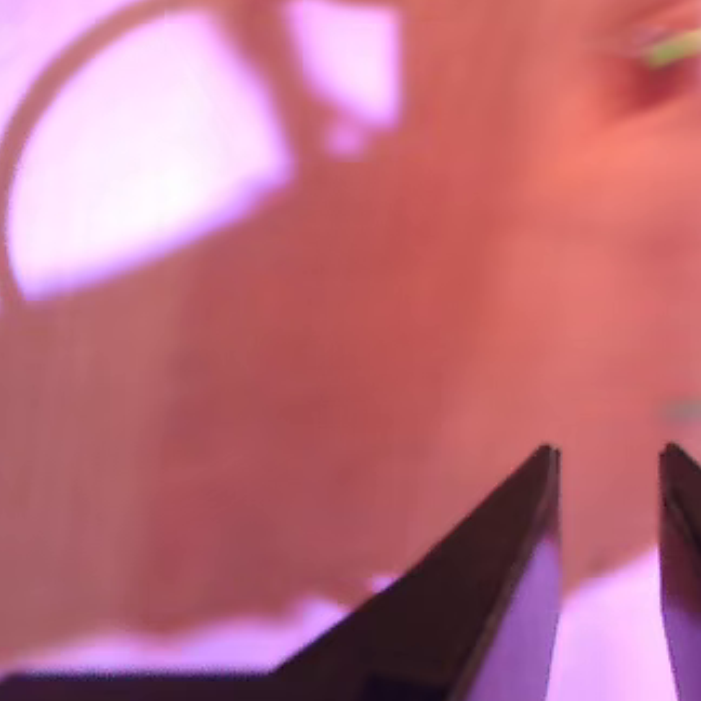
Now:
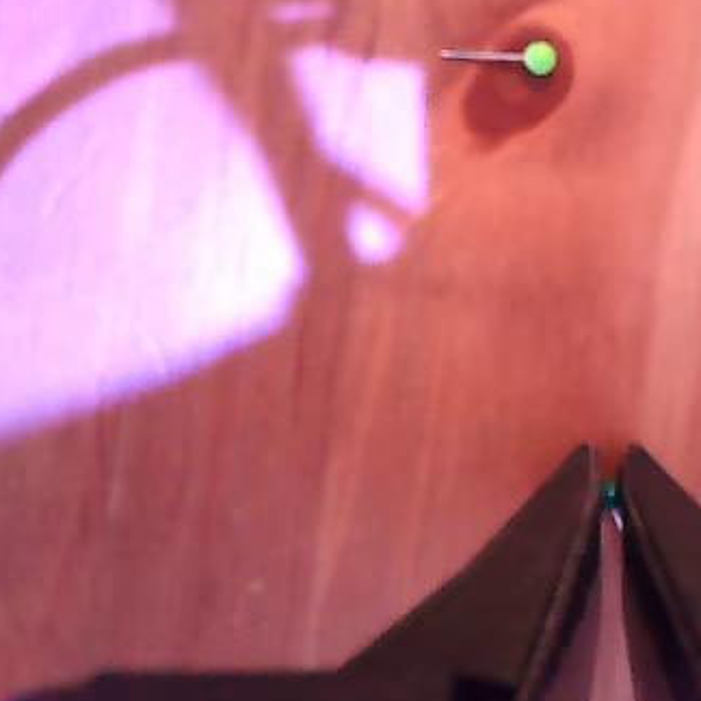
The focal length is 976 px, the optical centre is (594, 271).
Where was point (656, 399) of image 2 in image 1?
out of view
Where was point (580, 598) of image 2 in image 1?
on the gripper
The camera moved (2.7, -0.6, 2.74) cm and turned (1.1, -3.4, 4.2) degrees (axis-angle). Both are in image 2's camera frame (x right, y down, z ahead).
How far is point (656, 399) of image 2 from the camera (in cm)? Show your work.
Match in image 1: out of view, so can't triangulate
Estimated depth ~ 13.2 cm
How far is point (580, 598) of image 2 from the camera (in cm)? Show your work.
Match in image 1: it moves with the camera, so can't triangulate
Estimated depth ~ 10.4 cm
